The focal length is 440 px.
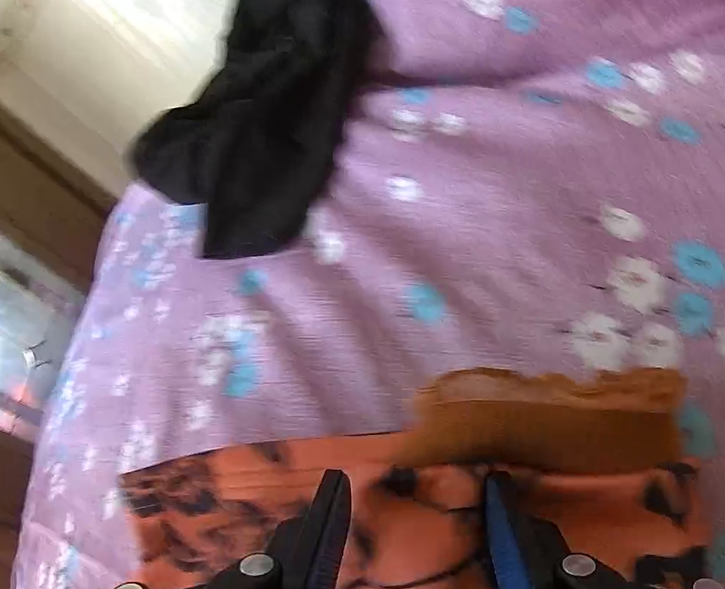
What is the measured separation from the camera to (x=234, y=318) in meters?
0.304

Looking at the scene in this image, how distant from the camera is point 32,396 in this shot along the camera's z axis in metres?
0.736

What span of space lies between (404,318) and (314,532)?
0.144 metres

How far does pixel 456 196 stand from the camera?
0.804ft

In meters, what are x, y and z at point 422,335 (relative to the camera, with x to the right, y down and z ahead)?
(0.029, 0.020, 0.208)

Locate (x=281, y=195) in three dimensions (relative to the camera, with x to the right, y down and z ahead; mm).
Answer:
(-62, -76, 330)

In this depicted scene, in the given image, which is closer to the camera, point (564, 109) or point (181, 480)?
point (181, 480)

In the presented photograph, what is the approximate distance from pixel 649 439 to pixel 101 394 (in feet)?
1.497

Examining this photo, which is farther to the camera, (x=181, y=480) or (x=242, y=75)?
(x=242, y=75)

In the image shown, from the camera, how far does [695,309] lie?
14.1cm

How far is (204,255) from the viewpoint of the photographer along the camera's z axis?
0.365m

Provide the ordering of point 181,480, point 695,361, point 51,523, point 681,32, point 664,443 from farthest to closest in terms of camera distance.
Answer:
1. point 51,523
2. point 681,32
3. point 181,480
4. point 695,361
5. point 664,443

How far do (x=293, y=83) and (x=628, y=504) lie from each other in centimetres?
37.0

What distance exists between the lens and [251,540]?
0.153 metres

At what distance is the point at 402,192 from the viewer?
0.271 metres

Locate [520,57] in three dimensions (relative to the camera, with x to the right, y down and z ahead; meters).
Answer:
(0.112, -0.186, 0.288)

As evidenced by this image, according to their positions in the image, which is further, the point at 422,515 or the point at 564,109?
the point at 564,109

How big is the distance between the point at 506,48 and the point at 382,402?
0.277 m

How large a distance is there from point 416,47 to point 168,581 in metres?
0.398

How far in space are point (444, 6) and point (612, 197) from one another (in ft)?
0.716

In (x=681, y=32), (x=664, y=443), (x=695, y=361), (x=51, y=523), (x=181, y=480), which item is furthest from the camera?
(x=51, y=523)

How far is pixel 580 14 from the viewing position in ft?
0.808

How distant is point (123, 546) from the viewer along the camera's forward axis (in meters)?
0.249
